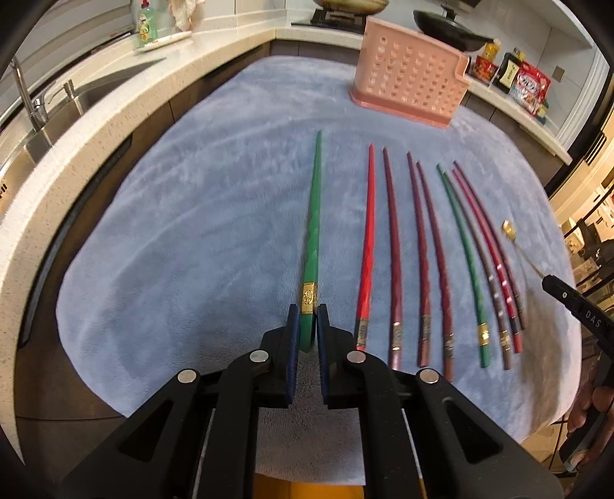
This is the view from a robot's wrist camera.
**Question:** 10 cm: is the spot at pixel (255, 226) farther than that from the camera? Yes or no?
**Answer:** Yes.

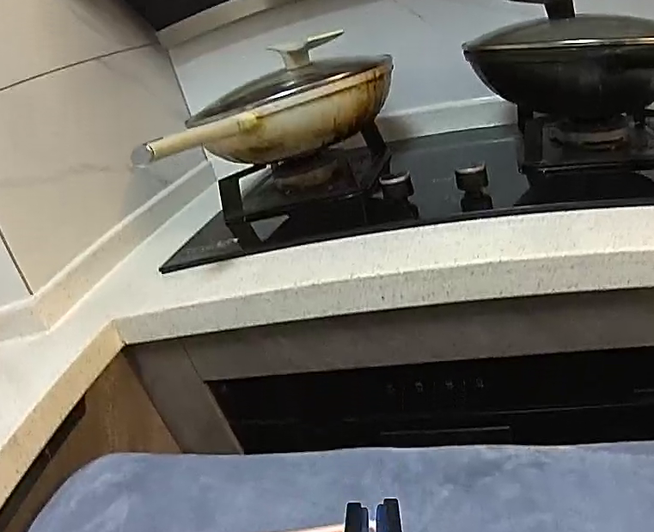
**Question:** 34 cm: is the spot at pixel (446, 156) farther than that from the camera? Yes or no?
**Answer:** Yes.

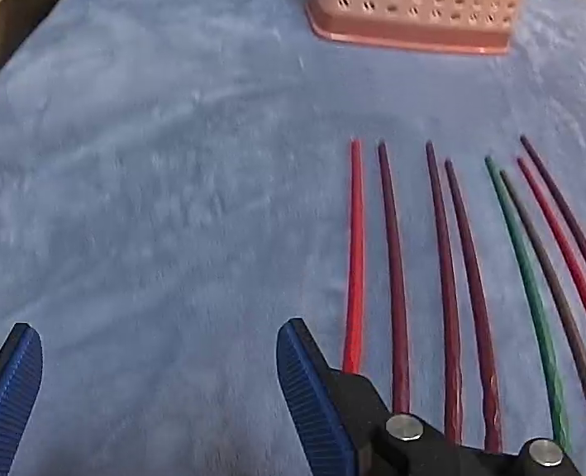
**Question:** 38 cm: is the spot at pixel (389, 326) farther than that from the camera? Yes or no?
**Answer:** No.

